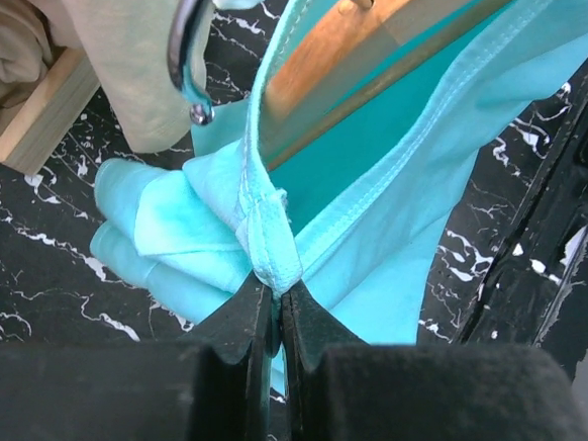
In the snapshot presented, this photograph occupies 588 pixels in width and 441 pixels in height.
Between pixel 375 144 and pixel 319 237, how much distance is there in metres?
0.056

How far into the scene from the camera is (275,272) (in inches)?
4.40

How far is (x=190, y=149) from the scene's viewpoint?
0.406 meters

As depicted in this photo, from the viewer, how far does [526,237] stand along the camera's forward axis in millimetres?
438

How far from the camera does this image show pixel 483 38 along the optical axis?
0.503ft

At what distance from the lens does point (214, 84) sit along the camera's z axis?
42.0 cm

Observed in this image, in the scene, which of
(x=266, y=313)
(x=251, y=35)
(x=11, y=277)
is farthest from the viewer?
(x=251, y=35)

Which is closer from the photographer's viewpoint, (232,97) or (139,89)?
(139,89)

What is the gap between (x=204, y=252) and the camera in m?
0.160

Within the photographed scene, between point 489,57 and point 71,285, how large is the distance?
387mm

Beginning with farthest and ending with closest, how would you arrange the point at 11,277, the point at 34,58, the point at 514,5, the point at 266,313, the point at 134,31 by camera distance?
the point at 11,277 > the point at 34,58 > the point at 134,31 > the point at 514,5 > the point at 266,313

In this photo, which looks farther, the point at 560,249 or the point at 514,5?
the point at 560,249

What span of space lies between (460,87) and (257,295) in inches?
4.78

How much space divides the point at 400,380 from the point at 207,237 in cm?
13.8

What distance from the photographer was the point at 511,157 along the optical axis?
0.447m

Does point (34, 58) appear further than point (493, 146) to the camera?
No

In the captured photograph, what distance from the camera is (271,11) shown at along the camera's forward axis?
0.439 metres

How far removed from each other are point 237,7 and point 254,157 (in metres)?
0.200

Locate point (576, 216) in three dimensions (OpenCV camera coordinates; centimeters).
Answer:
(31.5, -0.4, 44.7)

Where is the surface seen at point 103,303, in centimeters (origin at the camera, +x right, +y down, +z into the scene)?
(-18.5, 8.1, 37.6)

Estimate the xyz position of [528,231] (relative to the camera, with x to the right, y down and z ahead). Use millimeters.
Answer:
(258, 12, 439)

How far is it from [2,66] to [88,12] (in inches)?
8.12

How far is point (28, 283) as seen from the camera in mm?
371
